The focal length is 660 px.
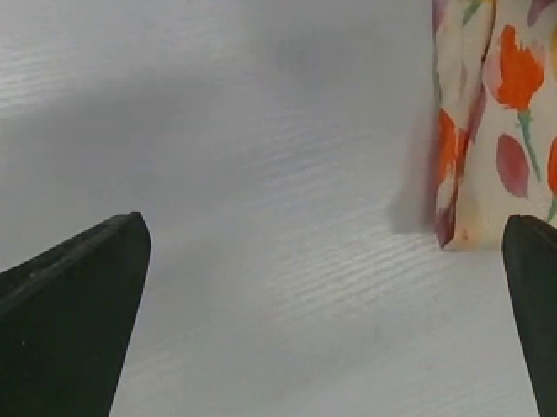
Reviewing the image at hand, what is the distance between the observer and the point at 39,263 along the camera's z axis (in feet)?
0.386

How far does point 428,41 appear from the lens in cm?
26.5

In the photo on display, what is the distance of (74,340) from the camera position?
0.391 feet

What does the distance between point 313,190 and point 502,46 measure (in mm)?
100

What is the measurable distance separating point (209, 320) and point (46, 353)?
0.143 m

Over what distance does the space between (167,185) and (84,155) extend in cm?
3.0

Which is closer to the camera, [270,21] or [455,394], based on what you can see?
[270,21]

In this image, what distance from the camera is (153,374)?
0.247 m

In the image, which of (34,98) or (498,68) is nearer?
(34,98)

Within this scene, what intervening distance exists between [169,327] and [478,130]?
142 mm

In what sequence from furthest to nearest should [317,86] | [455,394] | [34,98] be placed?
[455,394] → [317,86] → [34,98]

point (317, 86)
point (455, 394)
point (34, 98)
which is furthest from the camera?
point (455, 394)

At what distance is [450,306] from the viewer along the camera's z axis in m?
0.284

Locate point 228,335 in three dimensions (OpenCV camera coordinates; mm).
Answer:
(-18, 47, 254)

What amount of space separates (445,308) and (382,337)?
1.23 inches

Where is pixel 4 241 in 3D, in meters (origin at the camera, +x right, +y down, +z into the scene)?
(-0.089, 0.010, 0.226)

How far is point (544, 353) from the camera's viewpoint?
12.2cm

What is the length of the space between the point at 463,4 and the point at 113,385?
202 millimetres

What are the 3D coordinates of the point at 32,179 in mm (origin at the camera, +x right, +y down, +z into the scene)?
(-80, -10, 226)

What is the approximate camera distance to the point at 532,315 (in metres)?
0.129

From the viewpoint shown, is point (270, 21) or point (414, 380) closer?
point (270, 21)

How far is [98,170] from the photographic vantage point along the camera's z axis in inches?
9.13

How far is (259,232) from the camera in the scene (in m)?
0.253
